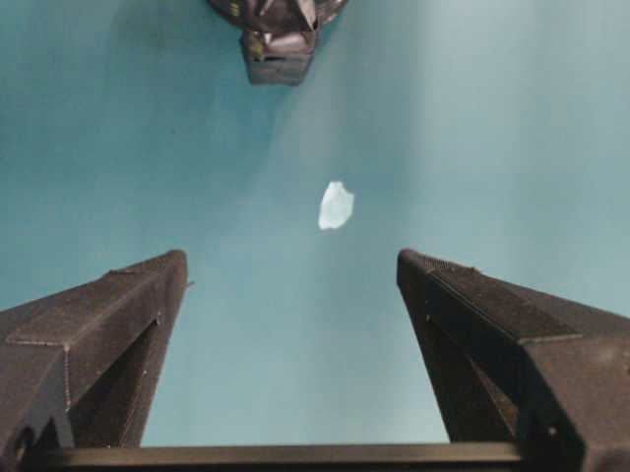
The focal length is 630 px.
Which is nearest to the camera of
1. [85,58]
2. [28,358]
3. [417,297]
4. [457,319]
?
[28,358]

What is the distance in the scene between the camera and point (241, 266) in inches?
9.45

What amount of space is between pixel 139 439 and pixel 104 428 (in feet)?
0.03

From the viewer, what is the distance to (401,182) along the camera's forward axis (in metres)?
0.24

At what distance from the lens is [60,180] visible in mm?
237

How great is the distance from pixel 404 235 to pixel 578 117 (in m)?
0.09

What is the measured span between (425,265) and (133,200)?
0.13 meters

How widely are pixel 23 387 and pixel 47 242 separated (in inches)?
6.36

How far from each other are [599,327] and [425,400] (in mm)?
149

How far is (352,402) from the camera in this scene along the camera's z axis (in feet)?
0.79

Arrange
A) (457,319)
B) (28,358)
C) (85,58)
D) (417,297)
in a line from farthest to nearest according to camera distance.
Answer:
(85,58)
(417,297)
(457,319)
(28,358)

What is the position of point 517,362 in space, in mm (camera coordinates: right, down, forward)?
(34, 21, 100)

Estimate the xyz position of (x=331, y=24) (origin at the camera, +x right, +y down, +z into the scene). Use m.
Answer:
(0.011, -0.082, 0.245)

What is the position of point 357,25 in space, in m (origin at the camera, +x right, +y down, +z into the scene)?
(0.021, -0.081, 0.246)

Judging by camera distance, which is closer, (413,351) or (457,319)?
(457,319)

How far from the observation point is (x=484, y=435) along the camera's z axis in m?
0.12

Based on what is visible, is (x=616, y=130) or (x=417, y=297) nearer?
(x=417, y=297)

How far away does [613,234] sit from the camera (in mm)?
249

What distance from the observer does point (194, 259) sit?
0.784ft

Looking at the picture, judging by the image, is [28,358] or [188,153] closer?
[28,358]

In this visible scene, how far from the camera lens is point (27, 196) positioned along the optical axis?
236mm

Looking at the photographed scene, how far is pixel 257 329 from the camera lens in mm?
239

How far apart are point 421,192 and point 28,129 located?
0.15 metres
